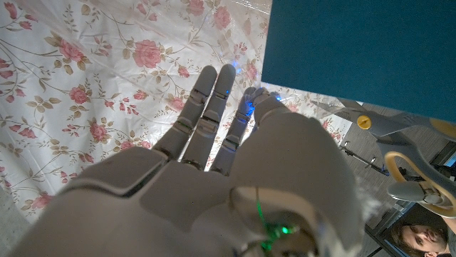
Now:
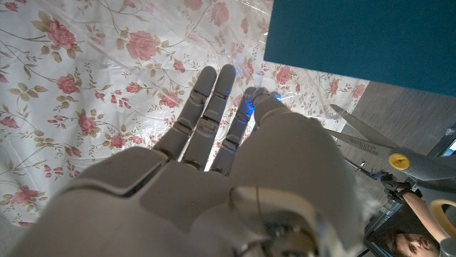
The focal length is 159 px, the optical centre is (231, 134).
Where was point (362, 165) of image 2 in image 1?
[372, 161]
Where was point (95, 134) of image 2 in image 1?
[105, 141]
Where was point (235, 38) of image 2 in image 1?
[237, 41]
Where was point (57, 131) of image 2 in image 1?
[71, 139]
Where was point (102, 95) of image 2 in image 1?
[112, 103]
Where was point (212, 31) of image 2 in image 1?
[215, 35]
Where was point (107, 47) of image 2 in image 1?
[114, 57]
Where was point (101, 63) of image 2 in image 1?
[109, 73]
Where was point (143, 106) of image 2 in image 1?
[150, 112]
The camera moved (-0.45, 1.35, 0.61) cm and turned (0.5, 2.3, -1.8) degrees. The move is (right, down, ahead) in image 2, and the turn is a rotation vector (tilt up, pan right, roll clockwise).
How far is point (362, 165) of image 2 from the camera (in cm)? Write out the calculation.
In image 1: (372, 161)
Lens distortion: small
Corrected for the turn = (372, 161) rotated by (-0.5, -2.3, 1.8) degrees = (360, 166)
Parallax in x = 360 − 362 = -2 px, too small to triangulate
Estimated depth ≈ 163.7 cm
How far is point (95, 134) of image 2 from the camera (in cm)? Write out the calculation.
In image 1: (105, 141)
Lens distortion: small
Corrected for the turn = (105, 141) rotated by (-0.5, -2.3, 1.8) degrees = (94, 138)
Parallax in y = 138 − 134 = 4 px, too small to triangulate
Estimated depth ≈ 56.9 cm
